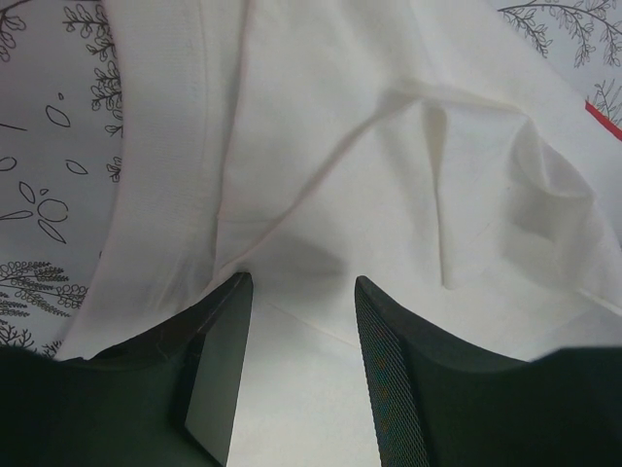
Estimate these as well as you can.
Question: Suppose the red strip at (604, 121) were carried across to the other side of the gripper. Would the gripper then be to the right of it, as the camera sees it?
A: no
B: yes
Answer: B

Question: Suppose the red strip at (604, 121) gets flicked horizontally so it crosses the whole picture before leaving. Does it go right or left?
A: right
B: left
Answer: B

